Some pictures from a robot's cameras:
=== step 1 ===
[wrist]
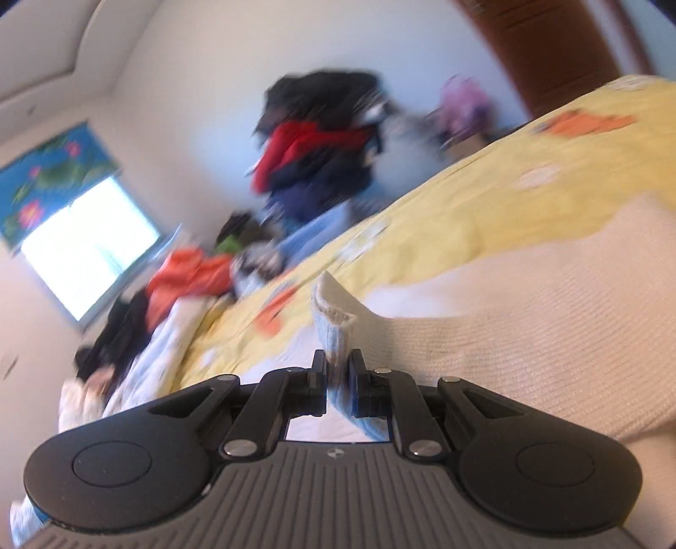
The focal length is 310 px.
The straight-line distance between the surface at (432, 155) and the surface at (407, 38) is 0.87 m.
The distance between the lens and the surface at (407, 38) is 1.49 m.
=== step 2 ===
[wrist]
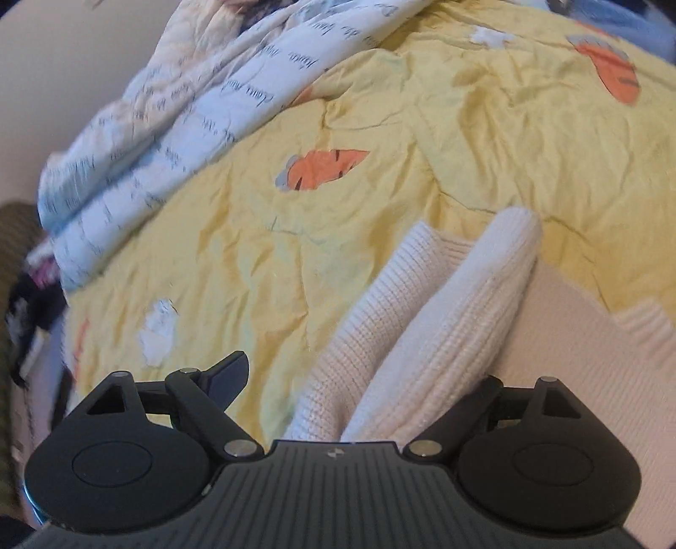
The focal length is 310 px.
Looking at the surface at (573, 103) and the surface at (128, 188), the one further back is the surface at (128, 188).
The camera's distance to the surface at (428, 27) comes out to 0.32 m.
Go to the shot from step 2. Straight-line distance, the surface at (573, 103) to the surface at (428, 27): 0.25 m.
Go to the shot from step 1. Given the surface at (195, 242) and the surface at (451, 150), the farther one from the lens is the surface at (195, 242).
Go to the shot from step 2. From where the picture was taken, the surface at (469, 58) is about 0.26 m away.
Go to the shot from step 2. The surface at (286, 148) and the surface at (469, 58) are 0.24 m apart.
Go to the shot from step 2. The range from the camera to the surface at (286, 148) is 0.33 m.
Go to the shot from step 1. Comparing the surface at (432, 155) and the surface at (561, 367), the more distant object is the surface at (432, 155).
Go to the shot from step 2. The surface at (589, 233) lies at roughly 0.17 m from the camera.
